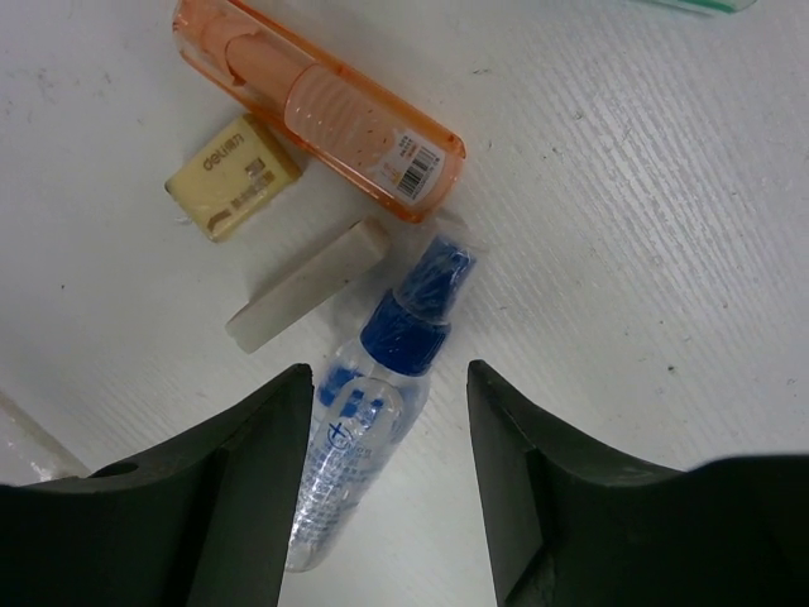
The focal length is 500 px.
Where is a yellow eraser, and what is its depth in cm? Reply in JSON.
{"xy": [234, 177], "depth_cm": 13.9}
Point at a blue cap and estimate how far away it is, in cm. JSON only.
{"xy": [405, 334], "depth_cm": 13.9}
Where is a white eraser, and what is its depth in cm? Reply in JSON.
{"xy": [307, 301], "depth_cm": 14.7}
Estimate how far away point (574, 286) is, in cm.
15.4
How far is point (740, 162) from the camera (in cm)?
13.6
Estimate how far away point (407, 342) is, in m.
0.139
